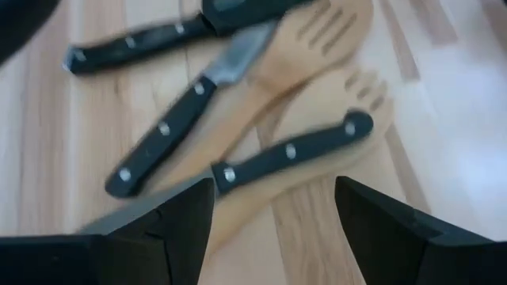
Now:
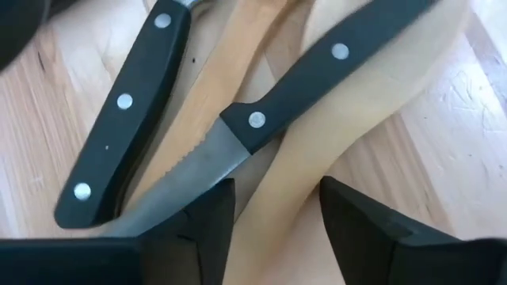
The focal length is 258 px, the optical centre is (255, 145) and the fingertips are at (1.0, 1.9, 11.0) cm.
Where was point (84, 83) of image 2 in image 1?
[138, 106]
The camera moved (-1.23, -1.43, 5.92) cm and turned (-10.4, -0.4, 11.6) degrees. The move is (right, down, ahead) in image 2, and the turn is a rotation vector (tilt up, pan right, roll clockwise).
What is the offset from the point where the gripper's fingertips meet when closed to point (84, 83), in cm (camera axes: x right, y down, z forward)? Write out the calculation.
In image 1: (138, 106)
Lens distortion: small
With the camera's turn undone = (138, 106) rotated by (10.4, 0.4, -11.6) degrees = (125, 82)
Shift in x = 125 − 84 = 41 px
Pixels from centre = 125 − 255 = -130 px
Depth = (focal length × move right − pixels from centre × move ahead) / shift = (258 × (-1.23) − (-130) × 5.92) / 41 = (-317.34 − (-769.6)) / 41 = 452.26 / 41 = 11.0 cm
Right of the camera = (x − centre x) × depth / focal length = (84 − 255) × 11.0 / 258 = -7.3 cm
Down from the camera = (y − centre y) × depth / focal length = (83 − 145) × 11.0 / 258 = -2.6 cm
Offset = (right, down, depth) − fingertips = (-7.3, -2.6, 11.0) − (1.0, 1.9, 11.0) = (-8.3, -4.5, 0.0) cm
Is that point where the fingertips would close? no
